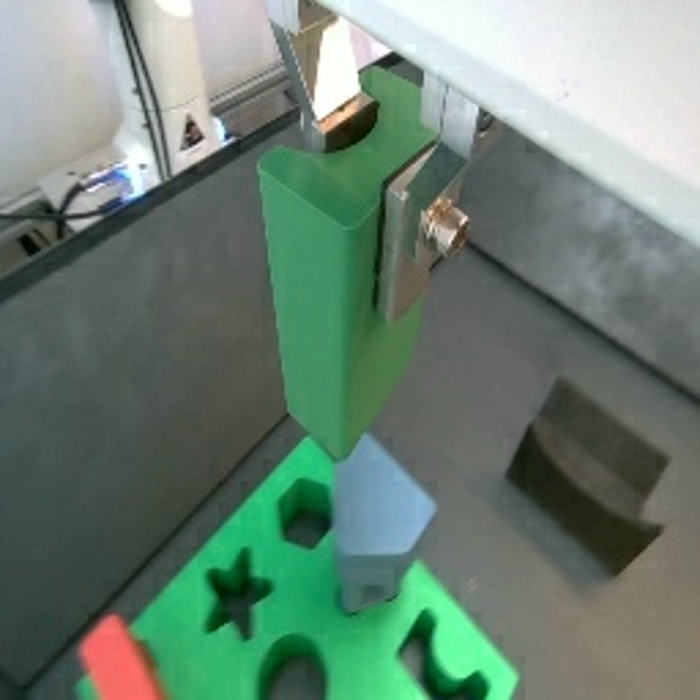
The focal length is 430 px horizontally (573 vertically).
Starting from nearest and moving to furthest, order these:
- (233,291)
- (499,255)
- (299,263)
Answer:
1. (299,263)
2. (233,291)
3. (499,255)

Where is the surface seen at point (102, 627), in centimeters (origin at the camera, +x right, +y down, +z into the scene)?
(-15.9, 13.7, 28.2)

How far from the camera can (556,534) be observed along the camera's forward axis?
0.425 metres

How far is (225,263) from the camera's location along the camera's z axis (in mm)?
447

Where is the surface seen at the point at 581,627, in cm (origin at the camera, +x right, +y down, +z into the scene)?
(21.5, 18.5, 38.1)

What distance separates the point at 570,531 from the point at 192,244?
1.425 feet

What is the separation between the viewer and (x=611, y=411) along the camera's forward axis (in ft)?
1.645

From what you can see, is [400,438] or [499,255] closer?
[400,438]

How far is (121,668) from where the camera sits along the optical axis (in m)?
0.269

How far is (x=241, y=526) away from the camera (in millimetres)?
371

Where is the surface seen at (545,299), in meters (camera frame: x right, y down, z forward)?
(0.284, -0.056, 0.594)

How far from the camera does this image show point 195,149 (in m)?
0.593

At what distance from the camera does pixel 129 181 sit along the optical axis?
2.121 feet

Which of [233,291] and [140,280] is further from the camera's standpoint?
[233,291]

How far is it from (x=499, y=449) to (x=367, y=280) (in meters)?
0.388

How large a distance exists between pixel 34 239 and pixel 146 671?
582 mm

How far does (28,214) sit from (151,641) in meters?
0.562

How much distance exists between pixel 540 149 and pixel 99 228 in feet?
1.840

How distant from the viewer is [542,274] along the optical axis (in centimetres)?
59.2

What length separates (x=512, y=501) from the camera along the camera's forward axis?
0.442 meters

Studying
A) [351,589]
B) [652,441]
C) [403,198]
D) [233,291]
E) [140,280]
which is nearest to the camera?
[403,198]

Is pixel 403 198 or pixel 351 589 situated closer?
pixel 403 198

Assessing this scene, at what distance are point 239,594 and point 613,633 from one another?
0.336m
